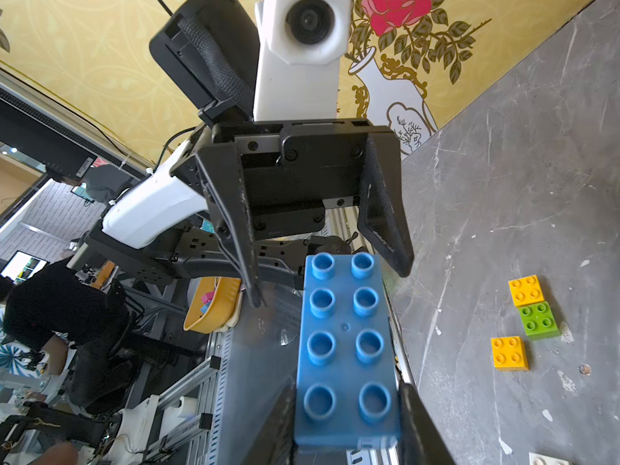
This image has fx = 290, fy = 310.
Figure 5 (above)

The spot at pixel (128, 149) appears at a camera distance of 69.1 cm.
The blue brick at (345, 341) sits 9.5 cm from the camera.
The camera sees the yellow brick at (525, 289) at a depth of 32.3 cm.
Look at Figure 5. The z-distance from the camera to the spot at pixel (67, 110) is 63.1 cm.
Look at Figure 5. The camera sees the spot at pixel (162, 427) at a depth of 76.9 cm.
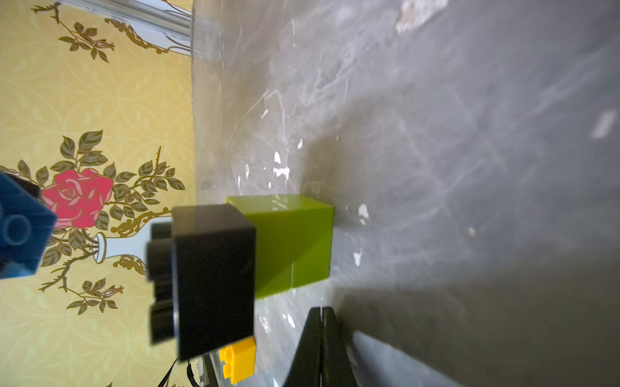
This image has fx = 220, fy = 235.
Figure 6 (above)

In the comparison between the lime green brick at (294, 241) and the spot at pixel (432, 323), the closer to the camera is the spot at pixel (432, 323).
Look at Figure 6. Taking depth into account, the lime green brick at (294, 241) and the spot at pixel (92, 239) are 65.9 cm apart.
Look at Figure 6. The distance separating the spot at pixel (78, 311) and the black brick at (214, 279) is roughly 70.6 cm.
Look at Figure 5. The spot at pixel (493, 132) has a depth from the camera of 49.4 cm.
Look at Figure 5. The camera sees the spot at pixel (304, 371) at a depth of 9.1 cm.
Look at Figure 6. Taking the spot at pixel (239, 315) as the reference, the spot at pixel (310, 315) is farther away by 2.5 cm.
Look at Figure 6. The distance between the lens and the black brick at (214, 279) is 5.6 cm.
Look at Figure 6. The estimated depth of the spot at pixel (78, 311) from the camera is 49.0 cm.
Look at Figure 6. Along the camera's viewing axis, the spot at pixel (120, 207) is 52.6 cm out.
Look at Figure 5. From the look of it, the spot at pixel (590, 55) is 42.3 cm from the camera.
